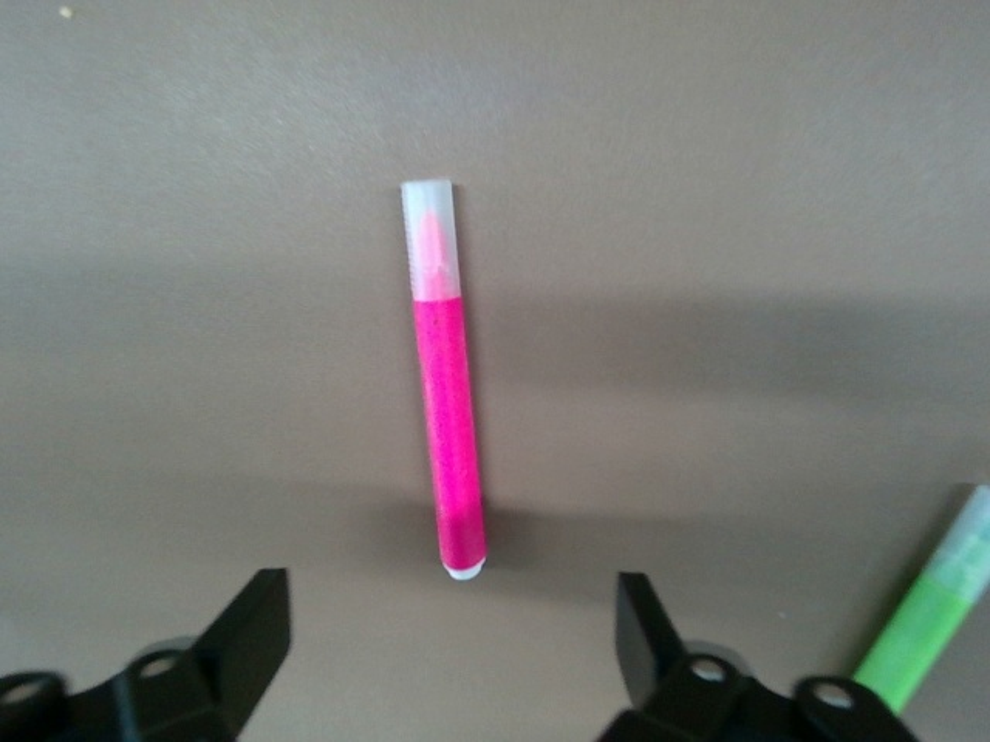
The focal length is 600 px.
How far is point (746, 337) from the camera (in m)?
0.190
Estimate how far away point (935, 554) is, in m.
0.200
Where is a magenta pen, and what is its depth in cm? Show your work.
Position in the image: (427, 200)
Opposite edges: (426, 181), (463, 578)
Span in pixels = sqrt((463 - 426)**2 + (578 - 181)**2) = 399 px
Physical span ~ 13.4 cm
Depth = focal length * physical span / span in pixels = 600 * 13.4 / 399 = 20.2 cm
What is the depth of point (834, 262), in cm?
18.2
